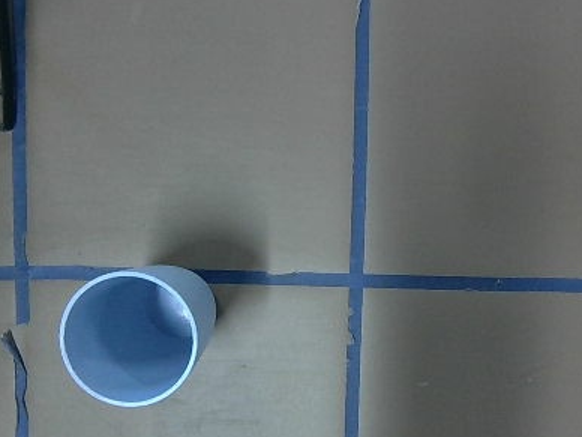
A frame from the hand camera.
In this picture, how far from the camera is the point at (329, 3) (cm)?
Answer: about 48.0 centimetres
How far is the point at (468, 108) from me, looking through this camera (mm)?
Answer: about 474 millimetres
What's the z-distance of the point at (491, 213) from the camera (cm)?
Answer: about 47.6 centimetres
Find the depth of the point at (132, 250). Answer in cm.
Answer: about 50.7 centimetres
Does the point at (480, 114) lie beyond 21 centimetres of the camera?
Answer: yep
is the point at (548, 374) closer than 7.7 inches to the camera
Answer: nope
